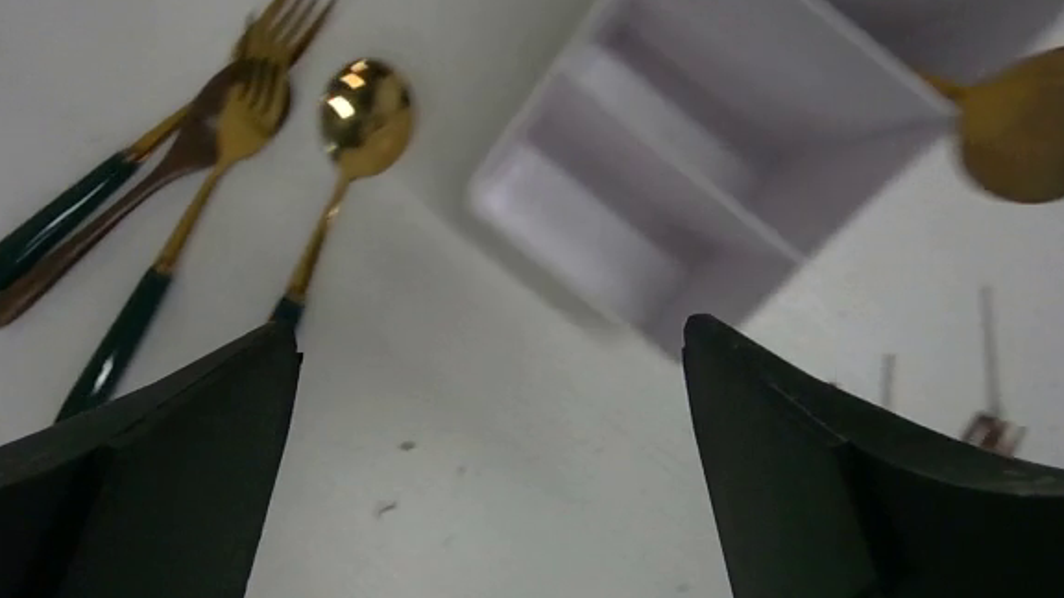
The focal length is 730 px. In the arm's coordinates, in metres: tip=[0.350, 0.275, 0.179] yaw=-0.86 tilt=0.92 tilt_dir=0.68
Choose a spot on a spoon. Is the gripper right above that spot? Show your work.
Spoon: at (1031, 128)
Where the gripper would land: (494, 304)
Offset right in the picture ≈ 0.119 m
Offset up in the picture ≈ 0.042 m
Picture right, in the arm's axes = (cos(yaw), sin(yaw)) = (cos(-0.86), sin(-0.86)) = (0.652, -0.758)
Picture up, in the arm's axes = (-sin(yaw), cos(yaw)) = (0.758, 0.652)
Move = offset right · picture right + offset up · picture up = 0.119 · (0.652, -0.758) + 0.042 · (0.758, 0.652) = (0.109, -0.063) m
Target = tip + move = (0.350, 0.275) + (0.109, -0.063) = (0.459, 0.212) m
Distance to move = √(0.109² + (-0.063)²) = 0.126 m
Lined up (within 0.02 m)? 0.126 ≥ 0.02, so no
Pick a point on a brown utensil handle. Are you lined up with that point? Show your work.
Brown utensil handle: at (54, 266)
Where the gripper would land: (494, 304)
Offset right in the picture ≈ -0.180 m
Offset up in the picture ≈ 0.018 m
Picture right, in the arm's axes = (cos(yaw), sin(yaw)) = (cos(-0.86), sin(-0.86)) = (0.652, -0.758)
Picture up, in the arm's axes = (-sin(yaw), cos(yaw)) = (0.758, 0.652)
Move = offset right · picture right + offset up · picture up = -0.180 · (0.652, -0.758) + 0.018 · (0.758, 0.652) = (-0.104, 0.148) m
Target = tip + move = (0.350, 0.275) + (-0.104, 0.148) = (0.246, 0.423) m
Distance to move = √((-0.104)² + 0.148²) = 0.181 m
Lined up (within 0.02 m)? 0.181 ≥ 0.02, so no
